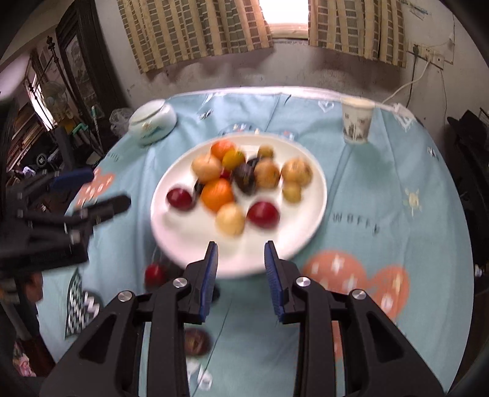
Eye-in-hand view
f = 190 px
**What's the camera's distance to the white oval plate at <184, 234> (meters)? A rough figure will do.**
0.25

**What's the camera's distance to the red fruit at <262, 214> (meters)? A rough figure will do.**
0.22

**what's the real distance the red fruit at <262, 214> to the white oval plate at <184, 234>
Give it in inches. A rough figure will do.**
5

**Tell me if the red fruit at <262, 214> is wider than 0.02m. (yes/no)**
yes

